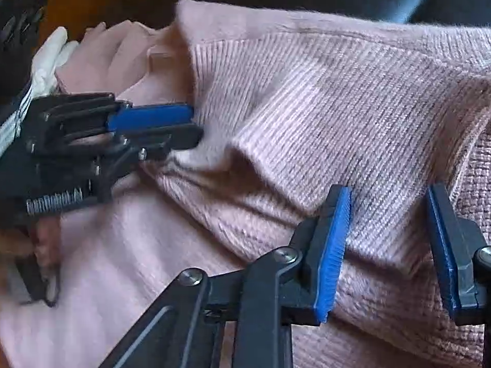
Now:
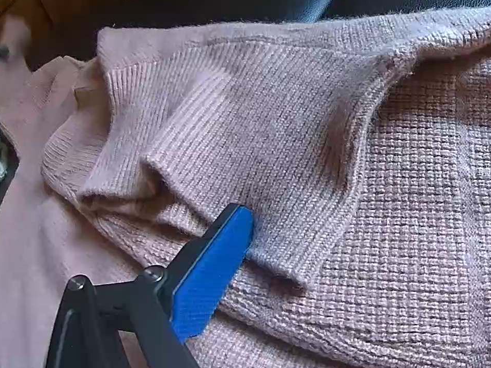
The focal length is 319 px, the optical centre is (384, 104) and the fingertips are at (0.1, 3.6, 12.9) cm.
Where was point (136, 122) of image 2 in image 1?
[219, 101]
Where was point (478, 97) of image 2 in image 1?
out of view
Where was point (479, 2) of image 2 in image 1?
out of view
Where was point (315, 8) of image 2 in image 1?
[402, 10]
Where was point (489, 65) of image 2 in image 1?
out of view
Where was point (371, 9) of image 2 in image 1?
[461, 17]
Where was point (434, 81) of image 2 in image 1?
out of view
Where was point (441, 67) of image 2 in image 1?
out of view
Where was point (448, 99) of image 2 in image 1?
out of view
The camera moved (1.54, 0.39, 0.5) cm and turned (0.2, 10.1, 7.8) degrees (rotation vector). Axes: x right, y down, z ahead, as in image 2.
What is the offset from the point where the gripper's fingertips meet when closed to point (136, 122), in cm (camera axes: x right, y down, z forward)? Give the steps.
Same point in image 1: (219, 101)
Lens distortion: too large to triangulate
Estimated depth ≈ 13.7 cm
Right of the camera ≈ -13.8 cm
Down from the camera ≈ 1.0 cm
From the fingertips = (right, down, depth) - fingertips = (-13.8, 1.0, 13.7) - (0.1, 3.6, 12.9) = (-13.9, -2.6, 0.8) cm
Is that point where the fingertips would close? no
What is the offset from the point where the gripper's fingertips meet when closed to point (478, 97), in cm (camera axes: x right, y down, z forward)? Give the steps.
Same point in image 1: out of view, so can't triangulate
Estimated depth ≈ 13.4 cm
Right of the camera ≈ 4.1 cm
Down from the camera ≈ -0.3 cm
From the fingertips = (right, down, depth) - fingertips = (4.1, -0.3, 13.4) - (0.1, 3.6, 12.9) = (4.0, -3.9, 0.5) cm
Is that point where the fingertips would close? no
